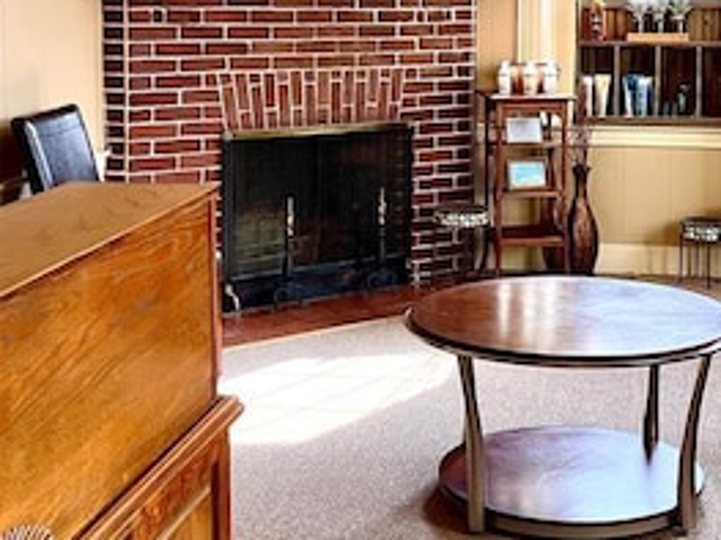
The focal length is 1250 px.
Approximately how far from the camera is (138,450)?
5.94 ft

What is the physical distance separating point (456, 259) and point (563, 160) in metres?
0.69

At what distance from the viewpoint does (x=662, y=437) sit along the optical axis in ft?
12.5

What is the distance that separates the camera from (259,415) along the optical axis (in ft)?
13.6

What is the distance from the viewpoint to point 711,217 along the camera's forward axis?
5.69m

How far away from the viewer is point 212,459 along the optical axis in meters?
2.10

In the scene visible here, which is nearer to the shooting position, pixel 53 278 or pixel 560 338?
pixel 53 278

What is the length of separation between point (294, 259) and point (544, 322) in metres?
2.31

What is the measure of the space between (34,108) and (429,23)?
1882 millimetres

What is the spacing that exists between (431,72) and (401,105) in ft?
0.70

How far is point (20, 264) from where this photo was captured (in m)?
1.54

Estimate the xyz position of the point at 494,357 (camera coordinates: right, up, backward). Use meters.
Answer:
(0.33, -0.21, -3.08)

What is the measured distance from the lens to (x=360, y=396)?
431cm

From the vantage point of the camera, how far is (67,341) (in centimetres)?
158

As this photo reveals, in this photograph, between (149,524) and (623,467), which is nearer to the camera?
(149,524)

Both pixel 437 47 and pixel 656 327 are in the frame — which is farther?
pixel 437 47

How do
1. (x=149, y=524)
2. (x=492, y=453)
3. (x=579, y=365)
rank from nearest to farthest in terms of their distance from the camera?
(x=149, y=524) → (x=579, y=365) → (x=492, y=453)

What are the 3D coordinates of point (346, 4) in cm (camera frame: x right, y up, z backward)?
(-6, 115, -534)

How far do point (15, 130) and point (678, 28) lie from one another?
3029 millimetres

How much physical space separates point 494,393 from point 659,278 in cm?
183

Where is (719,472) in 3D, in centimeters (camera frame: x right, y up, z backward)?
(102, -57, -354)

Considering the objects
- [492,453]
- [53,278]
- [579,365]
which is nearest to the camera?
[53,278]

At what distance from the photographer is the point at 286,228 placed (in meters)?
5.45
